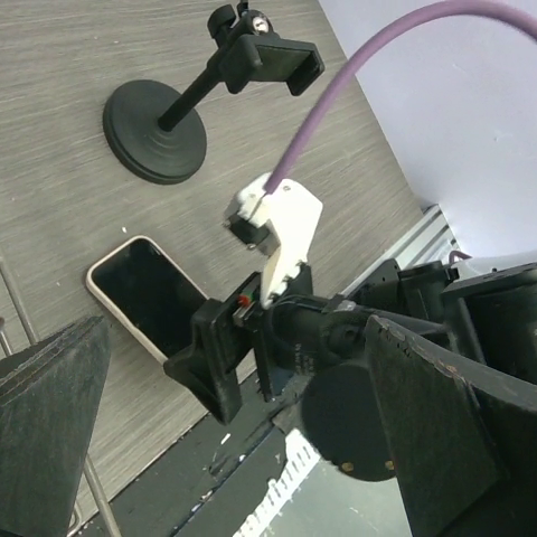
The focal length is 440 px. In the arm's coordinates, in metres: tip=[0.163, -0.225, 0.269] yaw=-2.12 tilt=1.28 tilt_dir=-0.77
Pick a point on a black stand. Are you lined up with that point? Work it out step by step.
Black stand: pixel (154, 133)
Where the gripper would land if it went straight down: (48, 379)
Error right in the picture ≈ 0.060 m
Error up in the picture ≈ 0.239 m
Picture right, in the arm's axes = (cos(yaw), sin(yaw)) = (cos(-2.12), sin(-2.12)) = (-0.522, -0.853)
Picture up, in the arm's axes = (-sin(yaw), cos(yaw)) = (0.853, -0.522)
Move = error right × picture right + error up × picture up = 0.060 × (-0.522, -0.853) + 0.239 × (0.853, -0.522) = (0.173, -0.176) m
Goal = tip + move = (0.163, -0.225) + (0.173, -0.176) = (0.336, -0.401) m
Distance to move = √(0.173² + (-0.176)²) = 0.247 m
Lined up (within 0.02 m)? 0.247 ≥ 0.02, so no
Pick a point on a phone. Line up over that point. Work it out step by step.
Phone: pixel (138, 282)
Where the gripper would land if it went straight down: (48, 379)
Error right in the picture ≈ 0.062 m
Error up in the picture ≈ 0.088 m
Picture right, in the arm's axes = (cos(yaw), sin(yaw)) = (cos(-2.12), sin(-2.12)) = (-0.522, -0.853)
Picture up, in the arm's axes = (-sin(yaw), cos(yaw)) = (0.853, -0.522)
Move = error right × picture right + error up × picture up = 0.062 × (-0.522, -0.853) + 0.088 × (0.853, -0.522) = (0.043, -0.099) m
Goal = tip + move = (0.163, -0.225) + (0.043, -0.099) = (0.206, -0.324) m
Distance to move = √(0.043² + (-0.099)²) = 0.108 m
Lined up before moving (within 0.02 m)? 0.108 ≥ 0.02, so no
